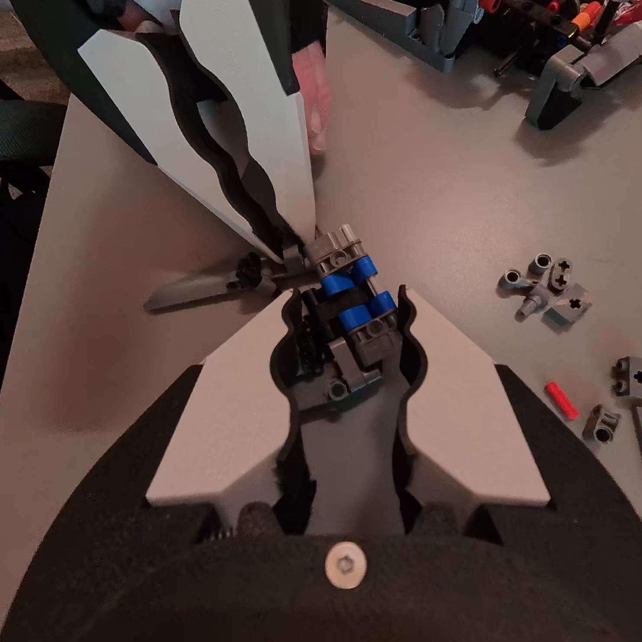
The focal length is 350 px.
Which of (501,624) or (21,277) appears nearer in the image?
(501,624)

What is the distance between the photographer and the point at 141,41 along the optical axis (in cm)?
12.5

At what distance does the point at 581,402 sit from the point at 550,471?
98mm

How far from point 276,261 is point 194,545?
13.3cm

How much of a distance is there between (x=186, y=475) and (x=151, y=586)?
20 mm

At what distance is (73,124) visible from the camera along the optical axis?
0.238 meters

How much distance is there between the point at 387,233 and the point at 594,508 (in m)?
0.142

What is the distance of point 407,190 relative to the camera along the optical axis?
0.179 meters

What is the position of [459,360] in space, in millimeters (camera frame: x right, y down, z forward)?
(38, 10, 91)

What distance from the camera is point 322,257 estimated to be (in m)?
0.145

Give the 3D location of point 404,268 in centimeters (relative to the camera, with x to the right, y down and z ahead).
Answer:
(4.2, -2.6, 16.8)

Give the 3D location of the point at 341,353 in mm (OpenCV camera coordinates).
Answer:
(10, 13, 142)

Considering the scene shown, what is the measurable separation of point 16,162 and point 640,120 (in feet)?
2.038

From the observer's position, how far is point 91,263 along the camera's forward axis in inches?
8.08

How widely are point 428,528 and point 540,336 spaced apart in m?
0.123

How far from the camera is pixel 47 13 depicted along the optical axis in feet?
0.413

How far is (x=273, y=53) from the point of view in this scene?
0.386 feet

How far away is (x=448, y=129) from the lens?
0.603ft

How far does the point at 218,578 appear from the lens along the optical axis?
0.161 ft
